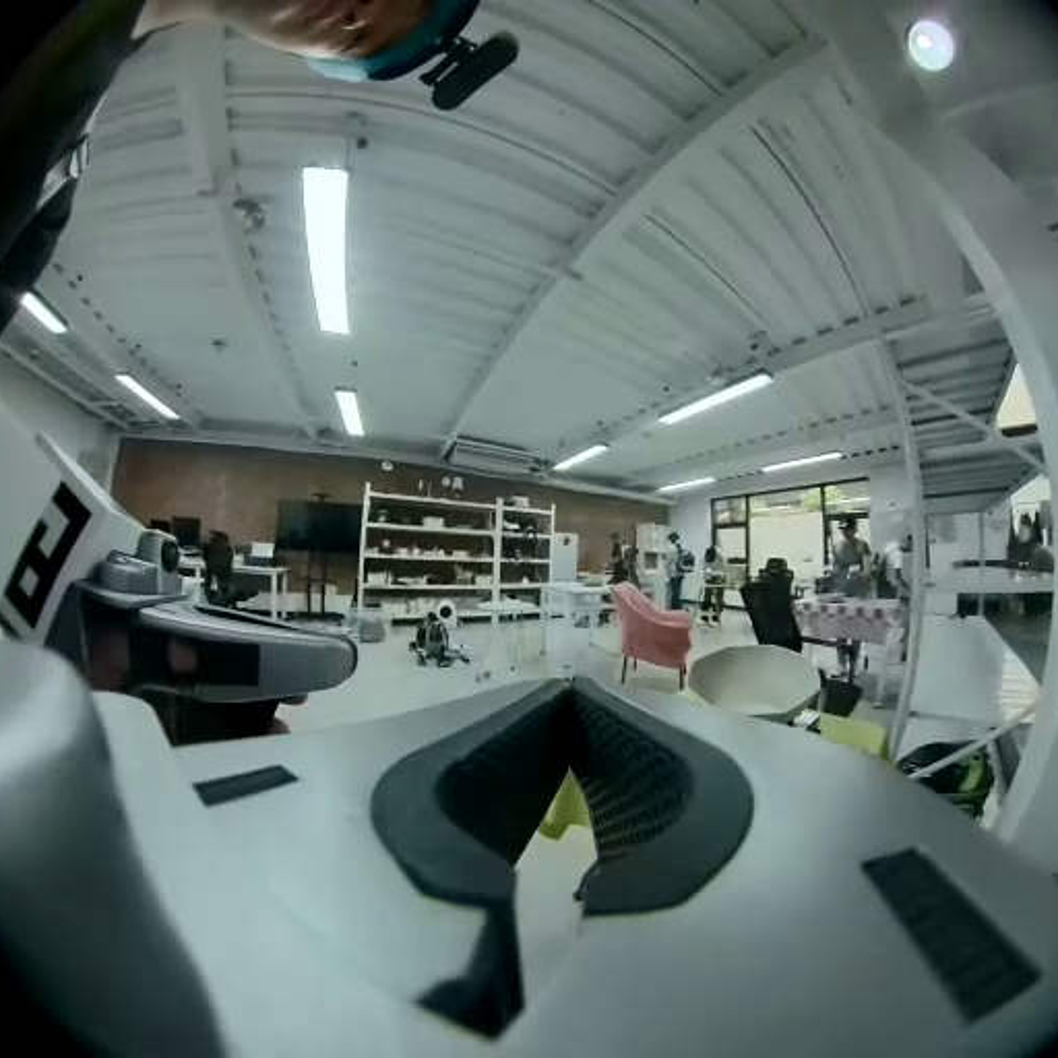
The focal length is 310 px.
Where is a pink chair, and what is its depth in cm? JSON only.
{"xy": [651, 627], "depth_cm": 238.6}
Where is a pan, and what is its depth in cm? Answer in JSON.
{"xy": [778, 680], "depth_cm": 64.9}
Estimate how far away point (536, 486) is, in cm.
539.7
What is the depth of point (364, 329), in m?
2.103
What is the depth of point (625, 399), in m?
3.486
